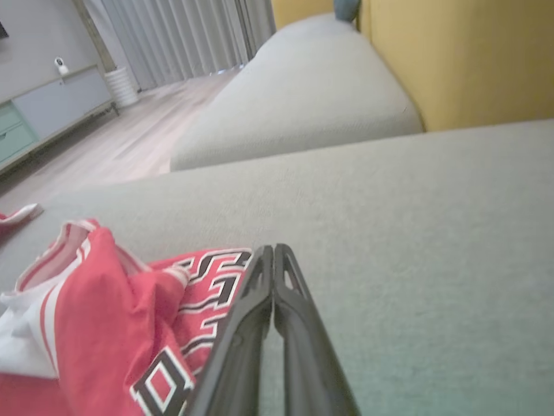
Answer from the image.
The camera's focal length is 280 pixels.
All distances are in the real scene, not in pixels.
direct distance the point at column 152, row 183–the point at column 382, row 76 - 0.602 m
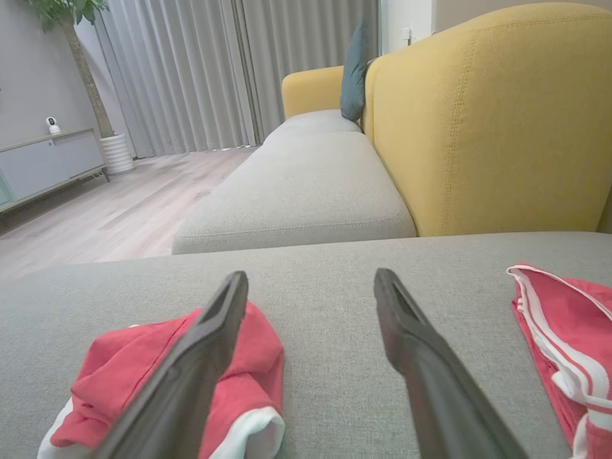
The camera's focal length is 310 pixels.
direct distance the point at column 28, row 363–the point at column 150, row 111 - 4.098 m
